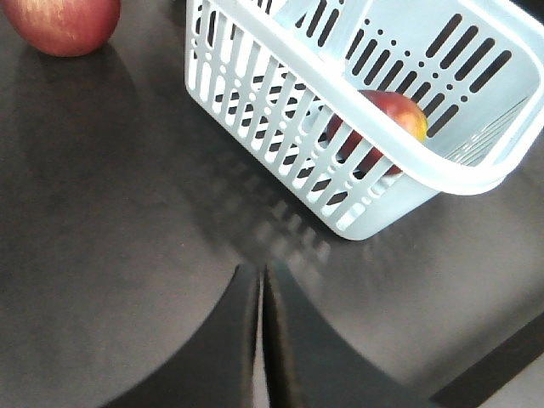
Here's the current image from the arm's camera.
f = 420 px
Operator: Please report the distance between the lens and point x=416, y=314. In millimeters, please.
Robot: Looks like 347 millimeters.
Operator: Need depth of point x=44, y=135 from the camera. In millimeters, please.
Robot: It's 360 millimeters away.
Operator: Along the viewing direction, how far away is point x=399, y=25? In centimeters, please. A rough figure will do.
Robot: Roughly 42 centimeters.
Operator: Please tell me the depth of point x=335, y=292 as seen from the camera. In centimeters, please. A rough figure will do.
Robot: It's roughly 34 centimeters from the lens.
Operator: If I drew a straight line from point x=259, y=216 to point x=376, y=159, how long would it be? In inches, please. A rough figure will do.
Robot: Looks like 4 inches.
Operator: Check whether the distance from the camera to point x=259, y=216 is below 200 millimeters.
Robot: Nope.
